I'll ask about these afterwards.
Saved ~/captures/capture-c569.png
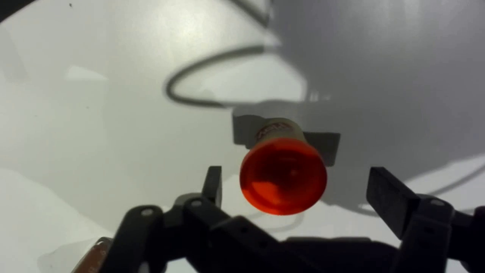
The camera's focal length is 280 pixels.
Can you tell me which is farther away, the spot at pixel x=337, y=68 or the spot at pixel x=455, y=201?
spot at pixel x=455, y=201
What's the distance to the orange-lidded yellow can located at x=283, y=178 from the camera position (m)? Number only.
0.163
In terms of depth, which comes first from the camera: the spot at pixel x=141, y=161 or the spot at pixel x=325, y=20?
spot at pixel x=325, y=20
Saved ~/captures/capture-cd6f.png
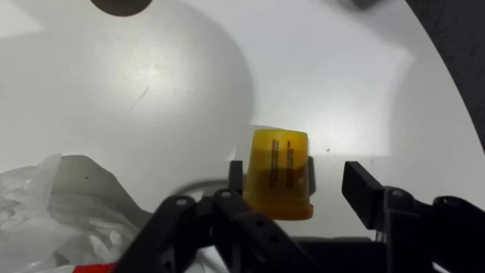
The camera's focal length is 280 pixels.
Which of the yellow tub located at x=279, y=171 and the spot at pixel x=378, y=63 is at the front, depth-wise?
yellow tub located at x=279, y=171
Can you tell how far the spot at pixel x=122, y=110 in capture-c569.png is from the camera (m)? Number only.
0.210
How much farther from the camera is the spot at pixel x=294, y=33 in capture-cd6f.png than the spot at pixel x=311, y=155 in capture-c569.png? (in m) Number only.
0.054
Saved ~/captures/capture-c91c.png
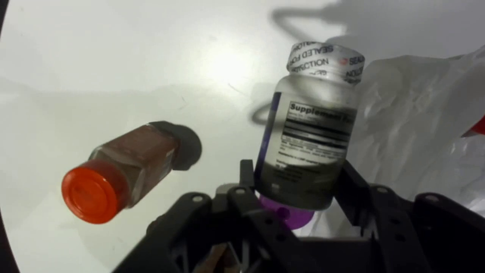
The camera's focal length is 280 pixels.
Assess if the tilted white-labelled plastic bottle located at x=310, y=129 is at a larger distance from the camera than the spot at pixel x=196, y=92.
no
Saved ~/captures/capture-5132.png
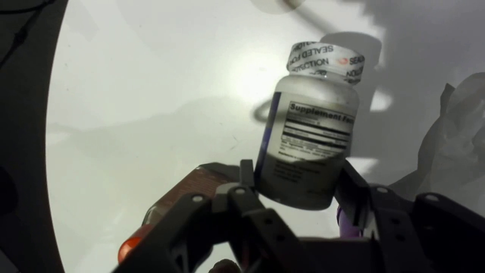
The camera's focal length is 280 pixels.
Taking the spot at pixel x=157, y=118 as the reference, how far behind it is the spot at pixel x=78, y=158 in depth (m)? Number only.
0.044
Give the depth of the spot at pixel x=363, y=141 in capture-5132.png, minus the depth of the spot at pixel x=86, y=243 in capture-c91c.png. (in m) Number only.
-0.140
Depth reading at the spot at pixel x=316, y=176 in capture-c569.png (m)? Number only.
0.159
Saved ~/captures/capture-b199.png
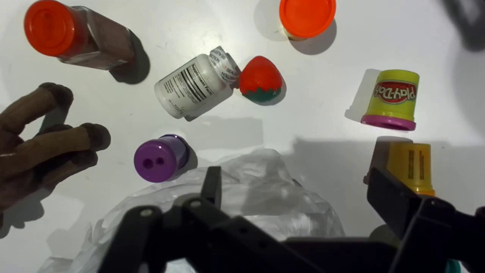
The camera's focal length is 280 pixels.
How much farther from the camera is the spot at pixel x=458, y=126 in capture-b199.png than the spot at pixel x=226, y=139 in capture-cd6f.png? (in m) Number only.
0.097
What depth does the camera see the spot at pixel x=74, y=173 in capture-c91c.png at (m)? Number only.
0.186
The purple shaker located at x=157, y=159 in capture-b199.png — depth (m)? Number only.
0.285
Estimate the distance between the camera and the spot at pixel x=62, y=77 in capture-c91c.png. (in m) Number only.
0.290
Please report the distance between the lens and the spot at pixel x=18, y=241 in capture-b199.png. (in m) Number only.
0.381
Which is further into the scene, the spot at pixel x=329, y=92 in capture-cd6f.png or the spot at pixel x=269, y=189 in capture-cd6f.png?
spot at pixel x=329, y=92 in capture-cd6f.png
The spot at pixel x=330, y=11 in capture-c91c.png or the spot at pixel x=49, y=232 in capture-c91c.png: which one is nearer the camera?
spot at pixel x=330, y=11 in capture-c91c.png
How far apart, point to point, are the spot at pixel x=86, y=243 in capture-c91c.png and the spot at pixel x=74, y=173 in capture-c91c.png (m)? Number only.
0.221
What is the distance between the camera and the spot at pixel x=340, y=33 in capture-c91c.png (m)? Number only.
0.227
